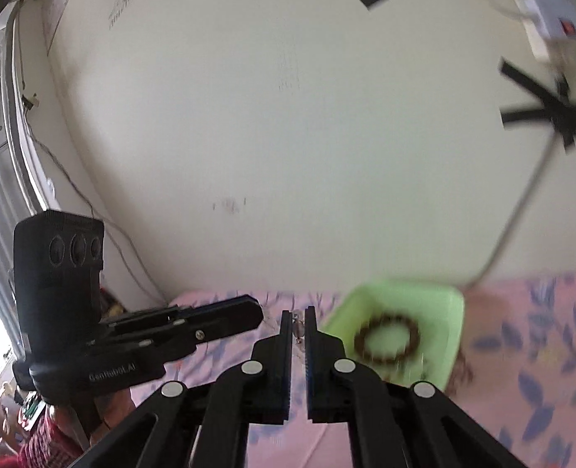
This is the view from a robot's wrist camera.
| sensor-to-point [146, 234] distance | 65.1 centimeters. |
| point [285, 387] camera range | 7.0 centimeters. |
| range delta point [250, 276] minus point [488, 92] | 36.0 centimeters. |
